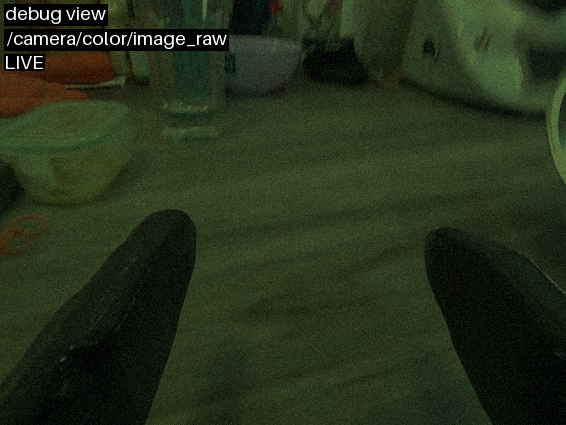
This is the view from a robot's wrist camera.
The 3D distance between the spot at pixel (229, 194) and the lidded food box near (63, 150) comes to 10.2 centimetres.
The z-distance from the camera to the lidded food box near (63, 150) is 20.8 centimetres.
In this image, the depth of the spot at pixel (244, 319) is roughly 15.3 centimetres.
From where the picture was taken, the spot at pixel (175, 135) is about 32.4 centimetres away.
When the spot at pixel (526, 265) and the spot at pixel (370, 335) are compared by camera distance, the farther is the spot at pixel (370, 335).
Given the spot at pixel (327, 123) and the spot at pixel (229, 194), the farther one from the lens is the spot at pixel (327, 123).
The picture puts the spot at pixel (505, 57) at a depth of 43.9 centimetres.
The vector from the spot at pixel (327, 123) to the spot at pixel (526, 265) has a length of 33.2 centimetres.
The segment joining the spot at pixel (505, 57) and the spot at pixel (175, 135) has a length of 40.6 centimetres.
